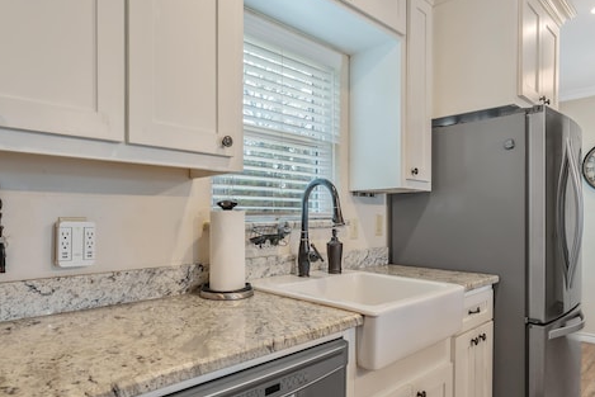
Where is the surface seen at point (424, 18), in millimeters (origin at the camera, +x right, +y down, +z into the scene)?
(671, -951, 2162)

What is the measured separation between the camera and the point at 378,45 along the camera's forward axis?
207 cm

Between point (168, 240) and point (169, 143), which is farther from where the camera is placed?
point (168, 240)

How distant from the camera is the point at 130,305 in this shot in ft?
3.94

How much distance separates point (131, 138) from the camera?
100 cm

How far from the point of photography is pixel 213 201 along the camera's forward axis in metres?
1.61

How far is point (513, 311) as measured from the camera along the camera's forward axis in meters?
1.88

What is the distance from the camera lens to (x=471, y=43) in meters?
2.19

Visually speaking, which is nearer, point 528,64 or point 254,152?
point 254,152

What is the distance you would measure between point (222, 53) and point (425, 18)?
4.66ft

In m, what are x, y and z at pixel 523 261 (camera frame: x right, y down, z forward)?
(1.07, 0.31, 1.86)

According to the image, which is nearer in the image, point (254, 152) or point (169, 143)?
point (169, 143)

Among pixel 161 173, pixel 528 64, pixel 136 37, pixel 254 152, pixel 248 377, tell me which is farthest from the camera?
pixel 528 64

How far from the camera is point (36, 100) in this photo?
0.86 meters

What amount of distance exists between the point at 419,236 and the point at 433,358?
2.95ft

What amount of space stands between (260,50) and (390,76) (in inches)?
26.7

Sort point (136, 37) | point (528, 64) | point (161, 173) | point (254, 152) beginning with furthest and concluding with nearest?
point (528, 64), point (254, 152), point (161, 173), point (136, 37)

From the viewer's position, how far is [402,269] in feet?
7.07

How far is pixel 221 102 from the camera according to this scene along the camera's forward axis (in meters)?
1.20

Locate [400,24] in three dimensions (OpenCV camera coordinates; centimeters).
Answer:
(50, -85, 199)

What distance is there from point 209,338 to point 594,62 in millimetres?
3868

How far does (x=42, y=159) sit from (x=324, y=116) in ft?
4.60

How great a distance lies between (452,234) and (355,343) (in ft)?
4.00
